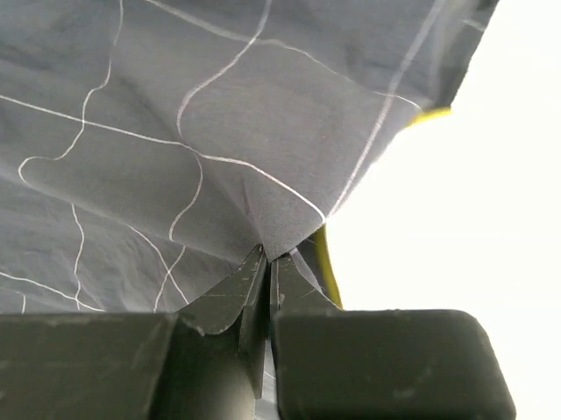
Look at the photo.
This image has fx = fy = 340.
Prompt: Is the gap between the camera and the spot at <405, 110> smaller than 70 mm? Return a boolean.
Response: False

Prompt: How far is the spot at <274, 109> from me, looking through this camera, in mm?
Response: 150 mm

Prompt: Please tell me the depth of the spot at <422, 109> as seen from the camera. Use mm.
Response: 146 mm

